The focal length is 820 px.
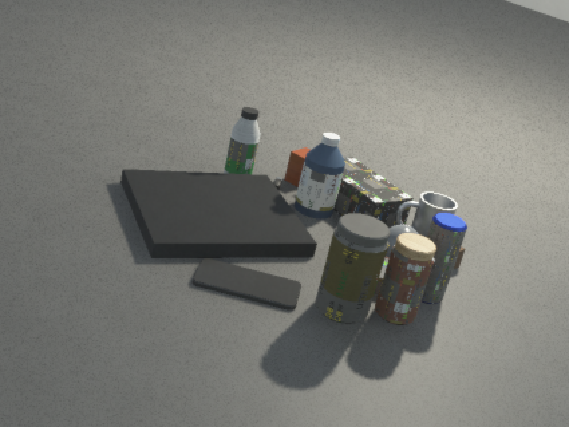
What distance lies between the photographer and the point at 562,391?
1.104 meters

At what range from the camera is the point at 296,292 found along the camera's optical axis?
46.30 inches

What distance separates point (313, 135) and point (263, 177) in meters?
0.348

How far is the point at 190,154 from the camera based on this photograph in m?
1.551

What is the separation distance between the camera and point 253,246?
49.01 inches

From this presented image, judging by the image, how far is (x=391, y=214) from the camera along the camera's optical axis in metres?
1.412

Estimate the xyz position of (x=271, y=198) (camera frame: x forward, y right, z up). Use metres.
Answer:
(1.393, -0.022, 0.025)

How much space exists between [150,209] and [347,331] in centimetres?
36.3

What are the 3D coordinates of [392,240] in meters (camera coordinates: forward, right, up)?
(1.295, 0.172, -0.042)

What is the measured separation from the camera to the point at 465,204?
161.9 cm

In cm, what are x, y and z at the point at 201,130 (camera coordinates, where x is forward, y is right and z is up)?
(167.0, -16.7, 16.8)

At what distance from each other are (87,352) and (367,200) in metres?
0.584

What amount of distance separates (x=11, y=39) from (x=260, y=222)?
3.093 feet

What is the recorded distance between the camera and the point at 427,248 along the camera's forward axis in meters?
1.128

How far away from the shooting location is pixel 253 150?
146.1 centimetres

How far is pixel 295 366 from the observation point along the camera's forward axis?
3.397ft

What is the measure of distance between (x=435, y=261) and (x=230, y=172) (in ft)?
1.449

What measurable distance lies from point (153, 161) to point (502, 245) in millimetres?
651
